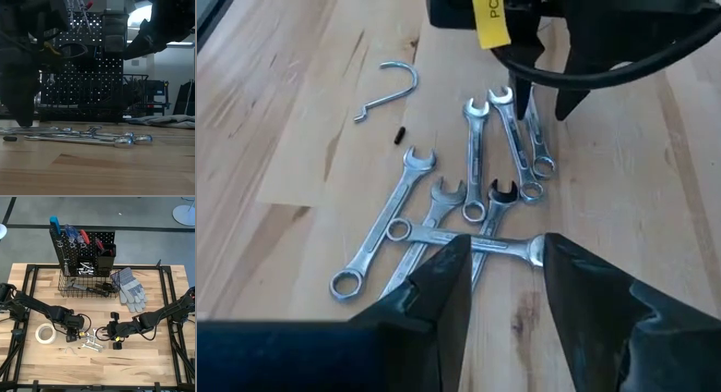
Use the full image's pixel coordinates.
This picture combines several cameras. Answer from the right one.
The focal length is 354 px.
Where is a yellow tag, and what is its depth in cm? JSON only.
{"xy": [493, 22], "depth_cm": 18.1}
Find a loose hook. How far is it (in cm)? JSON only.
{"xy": [387, 99], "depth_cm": 28.8}
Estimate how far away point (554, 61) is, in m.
0.327
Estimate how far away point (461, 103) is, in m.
0.294
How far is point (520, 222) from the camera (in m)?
0.243
